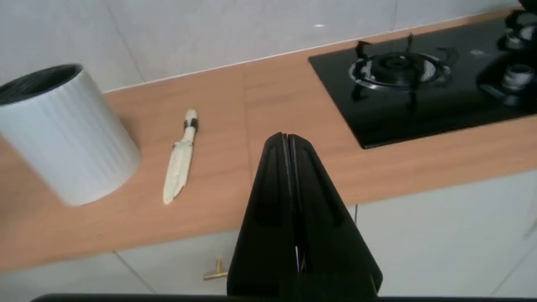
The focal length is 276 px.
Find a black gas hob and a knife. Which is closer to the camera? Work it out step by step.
Black gas hob: pixel (420, 76), depth: about 55.1 cm
Knife: pixel (180, 159), depth: about 47.8 cm
Compare the depths: 47.8 < 55.1
Closer: knife
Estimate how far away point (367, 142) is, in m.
0.439
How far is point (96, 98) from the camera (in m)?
0.432
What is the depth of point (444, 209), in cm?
40.5
